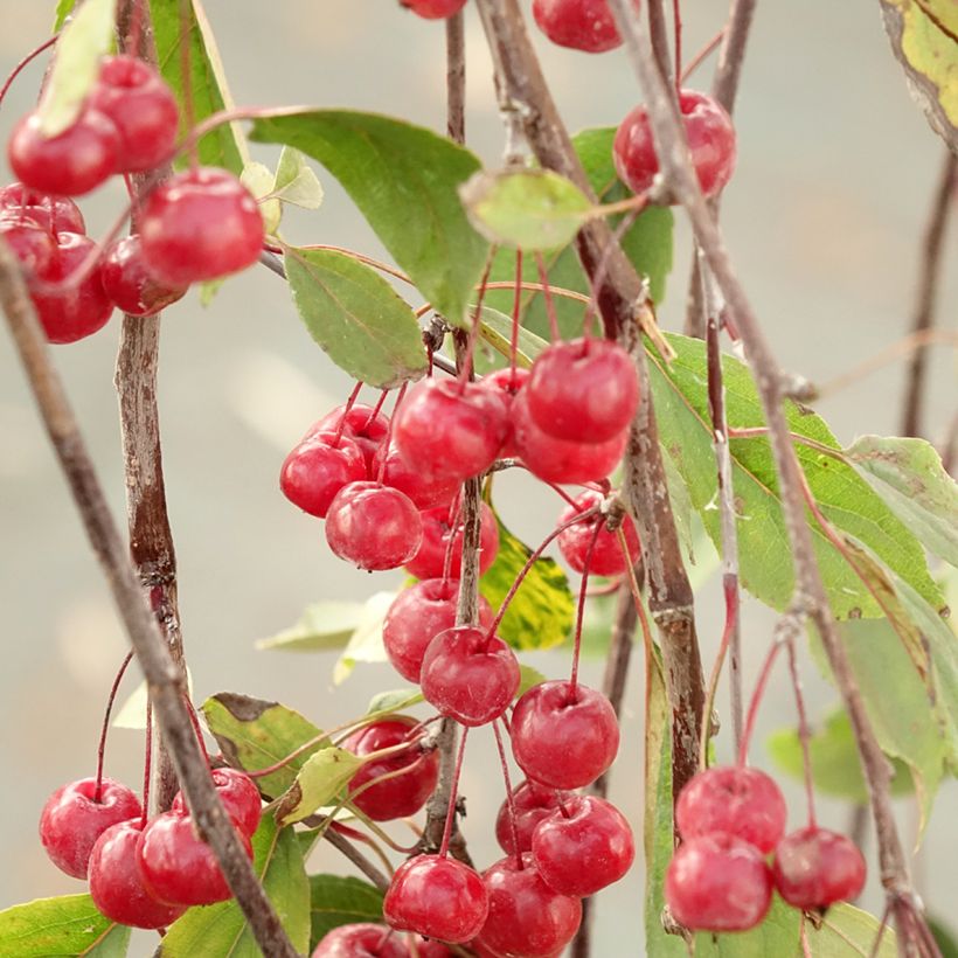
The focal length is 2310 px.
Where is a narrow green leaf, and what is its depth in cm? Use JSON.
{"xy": [398, 194], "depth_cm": 36.3}
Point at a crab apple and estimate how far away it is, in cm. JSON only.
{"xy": [200, 227], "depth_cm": 32.2}
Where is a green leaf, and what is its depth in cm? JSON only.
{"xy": [763, 486], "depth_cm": 45.7}
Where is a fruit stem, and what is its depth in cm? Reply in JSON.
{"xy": [108, 726], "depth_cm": 47.9}
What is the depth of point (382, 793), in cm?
48.1
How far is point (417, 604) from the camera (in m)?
0.456
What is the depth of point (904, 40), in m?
0.445
